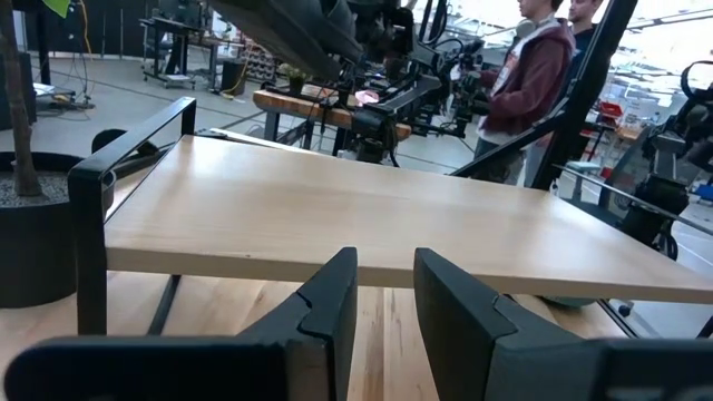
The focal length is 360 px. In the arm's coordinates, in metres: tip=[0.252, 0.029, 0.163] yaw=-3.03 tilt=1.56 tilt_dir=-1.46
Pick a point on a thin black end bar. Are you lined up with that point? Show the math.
Thin black end bar: pixel (85, 179)
Going straight down, the gripper lands at: (369, 345)
Gap right in the image ≈ -0.105 m
Gap up in the image ≈ 0.020 m
Image right, in the arm's axes = (cos(yaw), sin(yaw)) = (cos(-3.03), sin(-3.03)) = (-0.994, -0.111)
Image up, in the arm's axes = (-sin(yaw), cos(yaw)) = (0.111, -0.994)
Move = gap right × image right + gap up × image up = -0.105 × (-0.994, -0.111) + 0.020 × (0.111, -0.994) = (0.107, -0.008) m
Target = tip + move = (0.252, 0.029) + (0.107, -0.008) = (0.359, 0.021) m
Distance to move = √(0.107² + (-0.008)²) = 0.107 m
Lined up (within 0.02 m)? 0.107 ≥ 0.02, so no
